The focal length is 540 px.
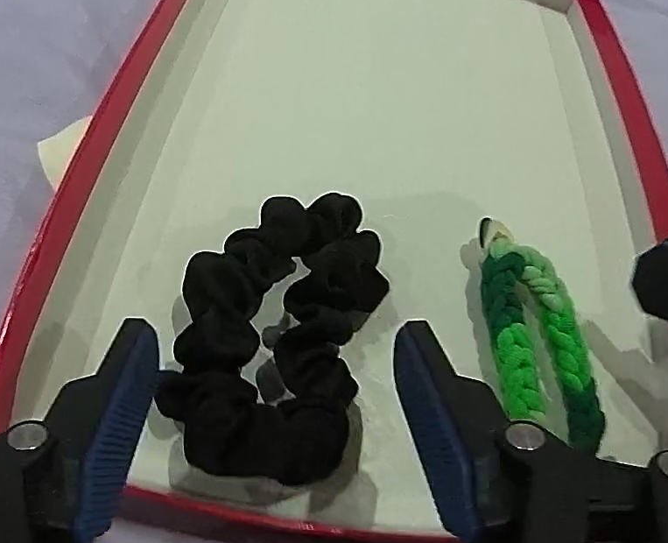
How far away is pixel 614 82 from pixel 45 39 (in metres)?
0.268

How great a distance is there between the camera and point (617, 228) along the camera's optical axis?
21.0 cm

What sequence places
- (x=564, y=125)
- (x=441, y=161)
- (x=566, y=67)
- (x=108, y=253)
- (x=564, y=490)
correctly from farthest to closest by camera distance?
1. (x=566, y=67)
2. (x=564, y=125)
3. (x=441, y=161)
4. (x=108, y=253)
5. (x=564, y=490)

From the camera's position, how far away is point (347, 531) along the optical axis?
0.391 feet

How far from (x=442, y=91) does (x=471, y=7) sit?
78 mm

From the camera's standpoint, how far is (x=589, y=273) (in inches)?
7.72

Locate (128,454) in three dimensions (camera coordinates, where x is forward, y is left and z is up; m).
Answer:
(0.090, 0.036, -0.034)

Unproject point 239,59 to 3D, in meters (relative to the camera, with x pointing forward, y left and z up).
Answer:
(0.210, 0.039, 0.087)

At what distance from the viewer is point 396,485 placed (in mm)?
146

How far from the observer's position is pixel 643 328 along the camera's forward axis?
188mm

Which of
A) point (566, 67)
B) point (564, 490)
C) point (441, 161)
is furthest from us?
point (566, 67)

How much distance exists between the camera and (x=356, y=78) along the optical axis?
0.719ft

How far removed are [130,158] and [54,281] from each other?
0.055 meters

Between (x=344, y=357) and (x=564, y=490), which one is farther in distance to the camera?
(x=344, y=357)

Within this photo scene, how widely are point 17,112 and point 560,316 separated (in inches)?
8.10

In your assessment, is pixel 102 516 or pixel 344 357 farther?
pixel 344 357

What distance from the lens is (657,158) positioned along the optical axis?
0.658 ft

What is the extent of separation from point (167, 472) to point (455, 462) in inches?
3.28

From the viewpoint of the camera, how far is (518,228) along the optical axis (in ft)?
0.653

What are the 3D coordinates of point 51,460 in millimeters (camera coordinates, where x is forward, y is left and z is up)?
(71, 42, -30)

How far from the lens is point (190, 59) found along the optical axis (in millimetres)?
203

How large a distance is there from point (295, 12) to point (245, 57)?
4.2cm

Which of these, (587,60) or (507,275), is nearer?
(507,275)
